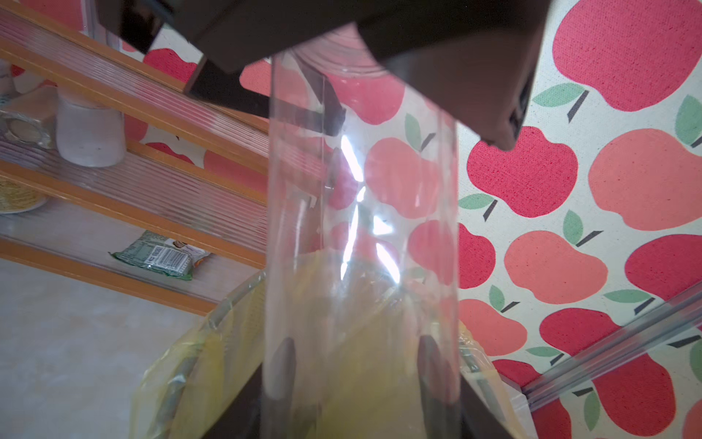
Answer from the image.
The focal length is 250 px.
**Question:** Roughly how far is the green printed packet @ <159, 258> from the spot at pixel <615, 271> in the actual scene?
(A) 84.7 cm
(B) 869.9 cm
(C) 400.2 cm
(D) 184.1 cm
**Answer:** A

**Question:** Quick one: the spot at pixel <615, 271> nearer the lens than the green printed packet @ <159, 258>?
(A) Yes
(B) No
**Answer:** B

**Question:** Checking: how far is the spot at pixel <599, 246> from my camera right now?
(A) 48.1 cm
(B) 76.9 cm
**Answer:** A

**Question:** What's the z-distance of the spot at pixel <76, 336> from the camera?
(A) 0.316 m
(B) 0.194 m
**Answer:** A

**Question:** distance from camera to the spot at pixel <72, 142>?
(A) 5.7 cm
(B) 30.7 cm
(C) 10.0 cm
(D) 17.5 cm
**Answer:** B

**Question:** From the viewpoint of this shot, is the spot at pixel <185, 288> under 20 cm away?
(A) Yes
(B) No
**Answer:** B

